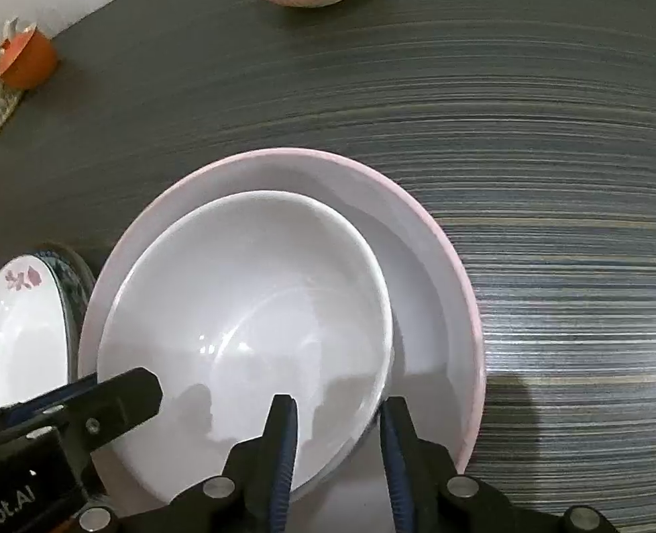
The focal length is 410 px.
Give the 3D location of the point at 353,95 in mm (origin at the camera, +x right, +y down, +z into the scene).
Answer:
(16, -108, 245)

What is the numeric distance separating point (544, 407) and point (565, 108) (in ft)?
0.556

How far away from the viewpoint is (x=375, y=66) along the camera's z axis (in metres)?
0.249

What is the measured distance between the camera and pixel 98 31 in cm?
41.7

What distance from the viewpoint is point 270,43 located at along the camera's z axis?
28.8 centimetres

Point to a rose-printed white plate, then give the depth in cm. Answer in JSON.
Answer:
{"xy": [15, 344], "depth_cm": 25.7}

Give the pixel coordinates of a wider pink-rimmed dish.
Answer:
(444,277)

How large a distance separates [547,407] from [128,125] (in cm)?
36.3

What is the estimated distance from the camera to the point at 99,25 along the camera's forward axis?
42.5 centimetres

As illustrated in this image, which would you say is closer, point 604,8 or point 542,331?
point 542,331

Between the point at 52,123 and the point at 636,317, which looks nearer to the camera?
the point at 636,317

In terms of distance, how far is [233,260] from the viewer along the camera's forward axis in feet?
0.542

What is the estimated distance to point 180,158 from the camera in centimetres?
27.5

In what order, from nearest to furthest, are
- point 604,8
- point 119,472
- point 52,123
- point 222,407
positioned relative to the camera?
point 119,472 → point 222,407 → point 604,8 → point 52,123

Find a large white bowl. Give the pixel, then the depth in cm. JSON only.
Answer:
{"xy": [256, 304], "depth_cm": 17.4}

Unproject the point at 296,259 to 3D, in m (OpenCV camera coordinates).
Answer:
(-0.013, -0.003, 0.163)

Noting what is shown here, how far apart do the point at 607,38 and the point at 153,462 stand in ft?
1.221

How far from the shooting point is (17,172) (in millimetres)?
372

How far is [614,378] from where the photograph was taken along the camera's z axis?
0.155 meters

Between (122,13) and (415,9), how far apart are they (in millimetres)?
387
